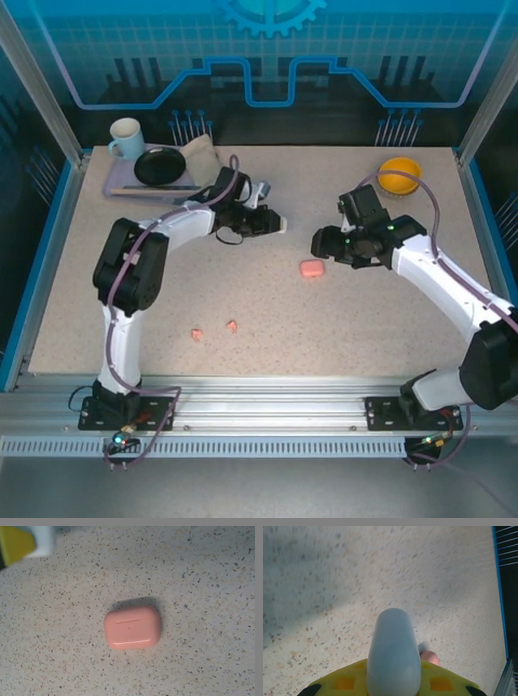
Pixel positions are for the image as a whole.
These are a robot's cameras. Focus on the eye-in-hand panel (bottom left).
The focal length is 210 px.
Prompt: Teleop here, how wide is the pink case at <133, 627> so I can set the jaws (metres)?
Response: 0.060 m

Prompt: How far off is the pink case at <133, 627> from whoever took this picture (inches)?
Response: 8.5 in

